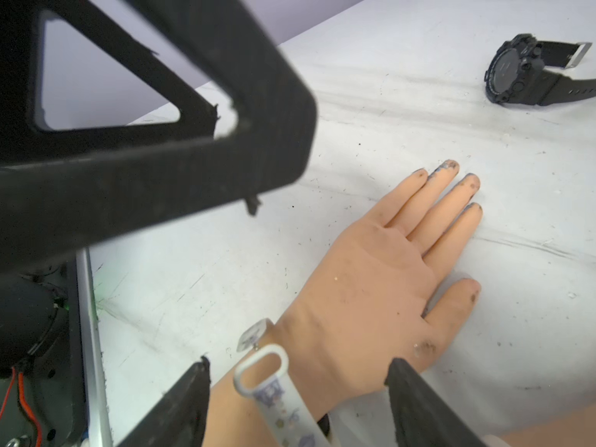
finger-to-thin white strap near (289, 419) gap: 1.6 centimeters.
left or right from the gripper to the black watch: Right.
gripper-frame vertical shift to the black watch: Up: 9.3 centimeters.
